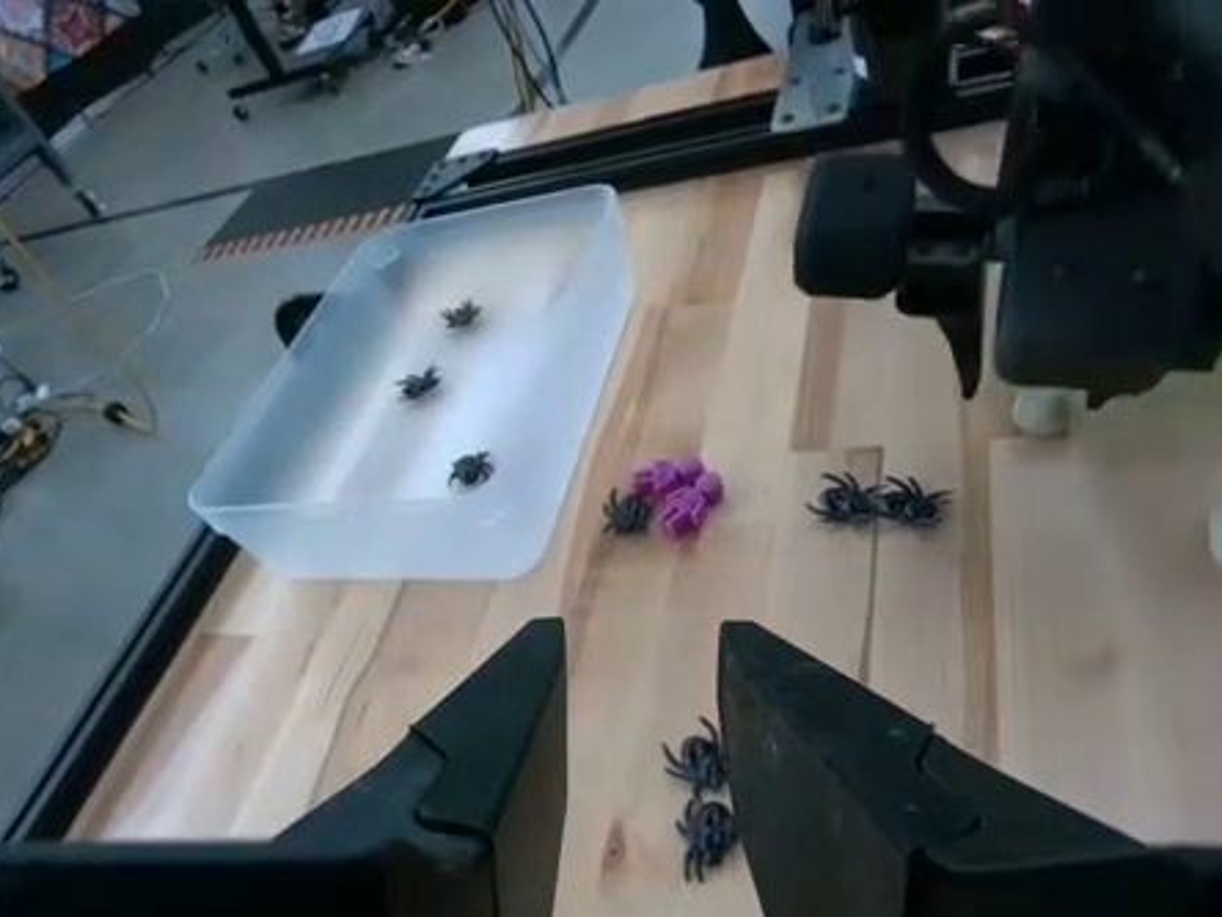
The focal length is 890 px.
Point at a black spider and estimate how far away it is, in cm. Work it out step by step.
Position in the image: (705, 827)
Edges: (707, 802), (707, 874)
Size in pixels = 874 - 802 = 72 px
True size ~ 2.4 cm
Depth = focal length * true size / size in pixels = 890 * 2.4 / 72 = 29.7 cm
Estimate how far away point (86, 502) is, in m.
2.366
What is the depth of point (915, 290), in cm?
31.9
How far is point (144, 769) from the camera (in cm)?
43.1
